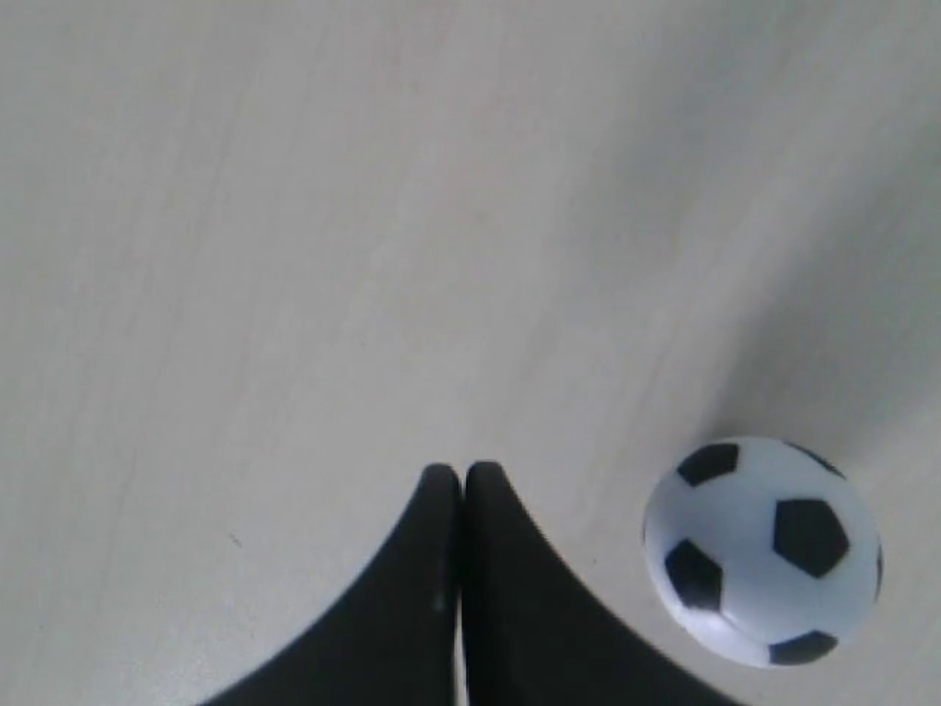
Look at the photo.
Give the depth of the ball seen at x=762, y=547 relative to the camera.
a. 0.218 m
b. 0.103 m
b.
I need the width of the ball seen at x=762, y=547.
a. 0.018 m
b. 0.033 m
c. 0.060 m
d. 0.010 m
b.
